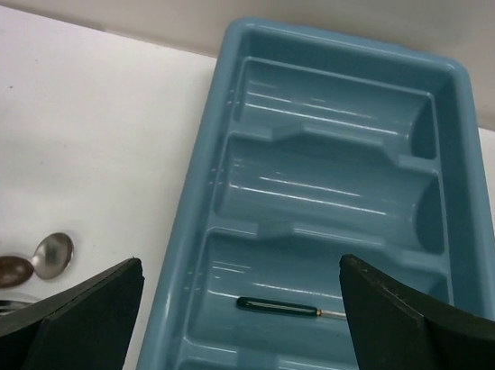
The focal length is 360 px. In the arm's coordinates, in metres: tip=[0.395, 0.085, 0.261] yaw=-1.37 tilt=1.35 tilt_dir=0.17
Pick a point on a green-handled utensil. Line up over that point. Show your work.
Green-handled utensil: pixel (250, 303)
Going straight down, the gripper lands at: (225, 341)
Error right in the image ≈ 0.025 m
Error up in the image ≈ 0.037 m
Image right, in the arm's axes = (cos(yaw), sin(yaw)) = (cos(-1.37), sin(-1.37)) = (0.199, -0.980)
Image up, in the arm's axes = (-sin(yaw), cos(yaw)) = (0.980, 0.199)
Move = error right * image right + error up * image up = 0.025 * (0.199, -0.980) + 0.037 * (0.980, 0.199) = (0.041, -0.017) m
New position = tip + move = (0.395, 0.085) + (0.041, -0.017) = (0.436, 0.068) m
Distance to move = sqrt(0.041^2 + (-0.017)^2) = 0.044 m
Already lined up (within 0.02 m)? 0.044 >= 0.02, so no
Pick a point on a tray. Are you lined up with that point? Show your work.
Tray: pixel (336, 148)
Going straight down, the gripper lands at: (225, 341)
Error right in the image ≈ 0.118 m
Error up in the image ≈ 0.198 m
Image right, in the arm's axes = (cos(yaw), sin(yaw)) = (cos(-1.37), sin(-1.37)) = (0.199, -0.980)
Image up, in the arm's axes = (-sin(yaw), cos(yaw)) = (0.980, 0.199)
Move = error right * image right + error up * image up = 0.118 * (0.199, -0.980) + 0.198 * (0.980, 0.199) = (0.218, -0.076) m
New position = tip + move = (0.395, 0.085) + (0.218, -0.076) = (0.613, 0.009) m
Distance to move = sqrt(0.218^2 + (-0.076)^2) = 0.231 m
Lined up (within 0.02 m)? 0.231 >= 0.02, so no
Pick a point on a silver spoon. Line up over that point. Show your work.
Silver spoon: pixel (2, 272)
Going straight down, the gripper lands at: (225, 341)
Error right in the image ≈ -0.224 m
Error up in the image ≈ 0.065 m
Image right, in the arm's axes = (cos(yaw), sin(yaw)) = (cos(-1.37), sin(-1.37)) = (0.199, -0.980)
Image up, in the arm's axes = (-sin(yaw), cos(yaw)) = (0.980, 0.199)
Move = error right * image right + error up * image up = -0.224 * (0.199, -0.980) + 0.065 * (0.980, 0.199) = (0.019, 0.232) m
New position = tip + move = (0.395, 0.085) + (0.019, 0.232) = (0.414, 0.317) m
Distance to move = sqrt(0.019^2 + 0.232^2) = 0.233 m
Already lined up (within 0.02 m)? 0.233 >= 0.02, so no
